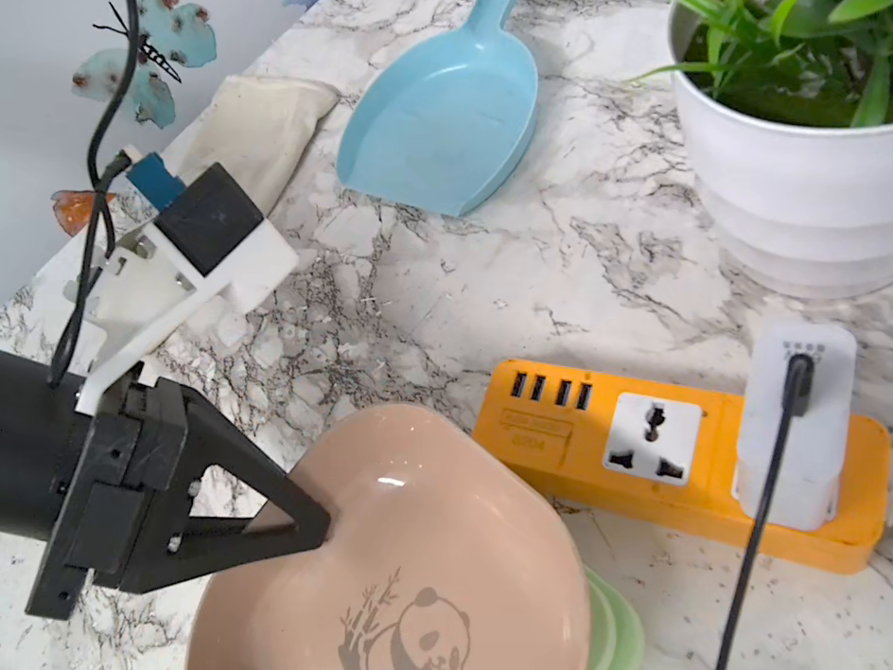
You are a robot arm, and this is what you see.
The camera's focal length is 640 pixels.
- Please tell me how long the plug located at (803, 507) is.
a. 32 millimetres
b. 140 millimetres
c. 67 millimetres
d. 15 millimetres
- c.
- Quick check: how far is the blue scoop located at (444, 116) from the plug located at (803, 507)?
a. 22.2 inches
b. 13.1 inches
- b.
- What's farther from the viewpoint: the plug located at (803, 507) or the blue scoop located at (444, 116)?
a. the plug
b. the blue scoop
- b.
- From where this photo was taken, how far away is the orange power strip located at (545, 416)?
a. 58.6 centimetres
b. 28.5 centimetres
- b.
